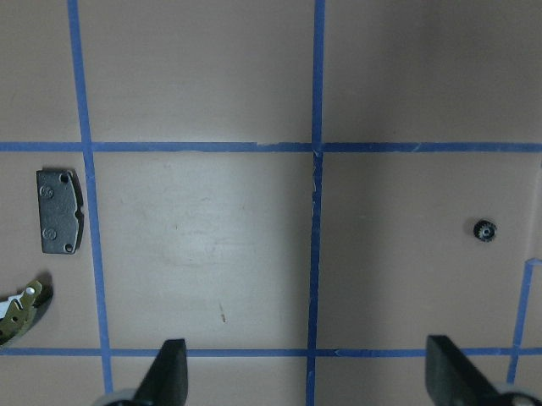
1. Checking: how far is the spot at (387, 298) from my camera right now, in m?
about 0.448 m
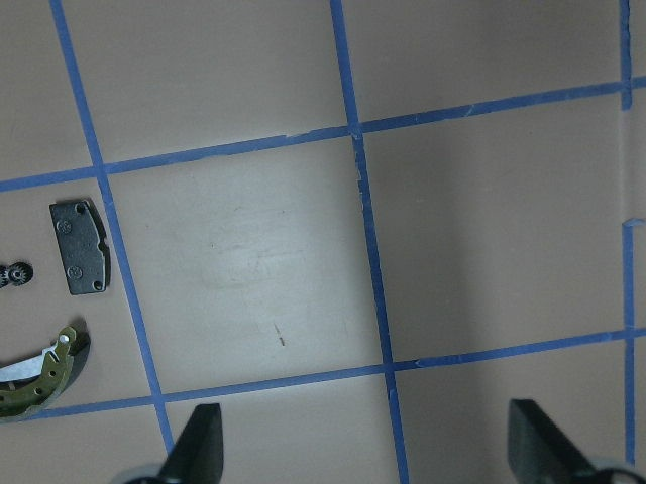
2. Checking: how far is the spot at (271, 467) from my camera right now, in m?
about 0.503 m
